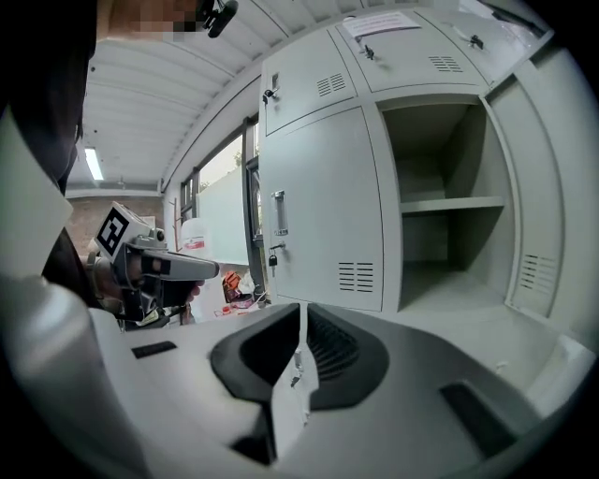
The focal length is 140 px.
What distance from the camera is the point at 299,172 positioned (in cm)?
30.5

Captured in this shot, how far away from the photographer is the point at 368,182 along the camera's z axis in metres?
0.23

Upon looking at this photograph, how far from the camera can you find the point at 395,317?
223 mm

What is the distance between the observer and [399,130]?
28.9 centimetres

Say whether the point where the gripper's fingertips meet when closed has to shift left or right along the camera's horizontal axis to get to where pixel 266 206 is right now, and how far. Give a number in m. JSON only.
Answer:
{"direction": "left", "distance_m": 0.088}

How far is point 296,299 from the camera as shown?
0.34 metres

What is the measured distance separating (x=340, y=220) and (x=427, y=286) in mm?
302

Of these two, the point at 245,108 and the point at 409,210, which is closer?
the point at 409,210

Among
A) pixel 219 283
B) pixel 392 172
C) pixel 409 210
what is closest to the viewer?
pixel 392 172

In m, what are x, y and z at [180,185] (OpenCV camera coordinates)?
(-3.085, -1.276, 2.809)

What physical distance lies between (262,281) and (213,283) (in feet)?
1.68

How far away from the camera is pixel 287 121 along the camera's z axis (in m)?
0.31

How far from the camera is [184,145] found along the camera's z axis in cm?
175.3

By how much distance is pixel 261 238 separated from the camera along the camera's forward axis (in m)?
1.39

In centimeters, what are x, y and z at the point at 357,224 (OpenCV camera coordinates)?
(10.4, -2.1, 25.2)

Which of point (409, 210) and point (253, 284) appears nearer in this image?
point (409, 210)

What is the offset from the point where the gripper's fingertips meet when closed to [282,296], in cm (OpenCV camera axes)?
(-4.7, 10.9, 25.6)

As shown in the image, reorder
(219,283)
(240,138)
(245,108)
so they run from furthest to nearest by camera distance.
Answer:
(240,138)
(245,108)
(219,283)

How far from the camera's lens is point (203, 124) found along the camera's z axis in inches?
57.11

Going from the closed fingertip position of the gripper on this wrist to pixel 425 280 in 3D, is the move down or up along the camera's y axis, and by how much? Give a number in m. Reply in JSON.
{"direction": "down", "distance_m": 0.076}

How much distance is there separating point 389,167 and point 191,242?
1428 millimetres

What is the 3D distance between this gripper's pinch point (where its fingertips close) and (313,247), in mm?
201

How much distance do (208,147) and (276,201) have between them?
261.3 cm

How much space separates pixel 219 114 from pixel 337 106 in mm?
2058

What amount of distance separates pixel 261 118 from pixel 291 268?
45.9 centimetres

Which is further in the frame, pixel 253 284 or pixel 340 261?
pixel 253 284

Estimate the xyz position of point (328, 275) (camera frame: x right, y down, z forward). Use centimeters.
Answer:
(5.5, 8.4, 29.1)
